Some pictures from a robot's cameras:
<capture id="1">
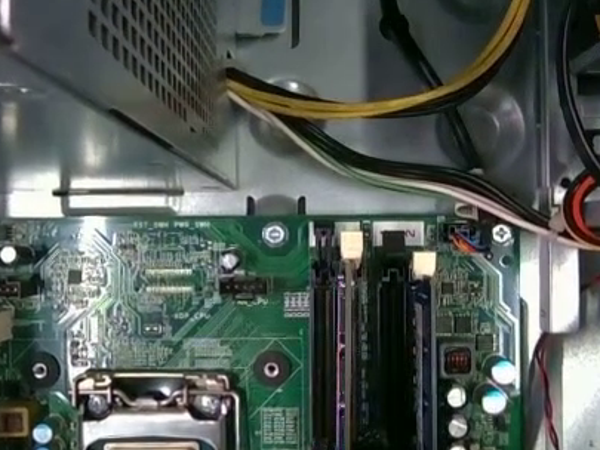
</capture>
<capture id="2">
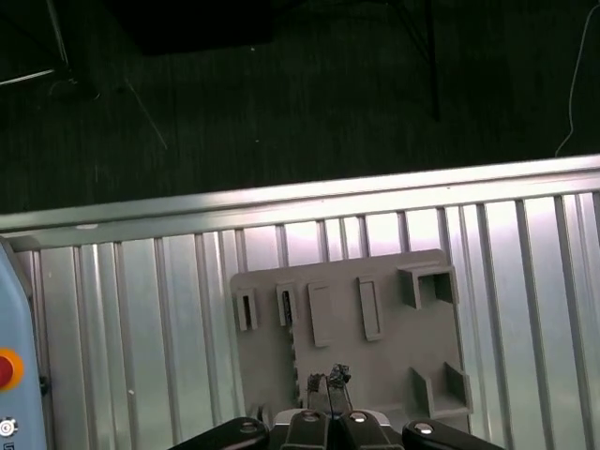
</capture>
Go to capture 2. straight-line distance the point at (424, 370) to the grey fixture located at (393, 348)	0.037 meters
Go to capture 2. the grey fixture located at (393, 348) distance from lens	0.352 meters
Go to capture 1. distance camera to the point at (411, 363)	0.172 meters
